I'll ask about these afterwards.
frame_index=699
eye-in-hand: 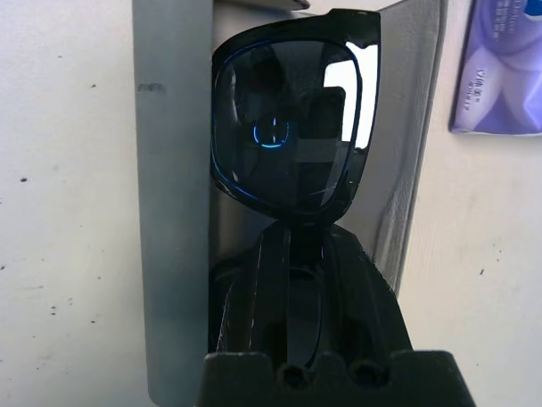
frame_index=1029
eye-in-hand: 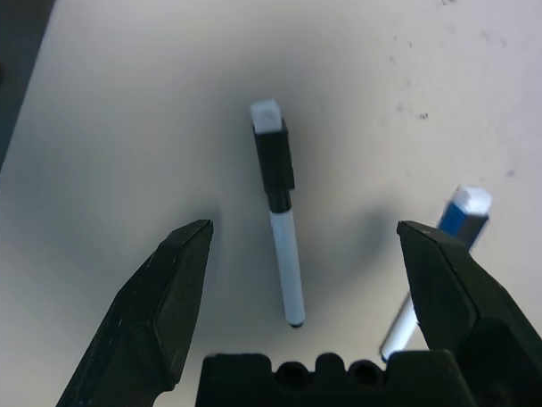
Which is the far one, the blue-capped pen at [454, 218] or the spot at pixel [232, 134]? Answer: The blue-capped pen at [454, 218]
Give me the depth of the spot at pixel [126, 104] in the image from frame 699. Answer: 116 mm
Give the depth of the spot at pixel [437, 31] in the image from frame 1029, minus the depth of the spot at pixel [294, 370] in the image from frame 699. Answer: 53 mm
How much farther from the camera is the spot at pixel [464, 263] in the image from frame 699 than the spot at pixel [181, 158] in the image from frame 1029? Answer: 87 mm
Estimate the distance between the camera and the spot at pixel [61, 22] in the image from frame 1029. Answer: 105 mm
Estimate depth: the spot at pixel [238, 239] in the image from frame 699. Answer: 147 mm
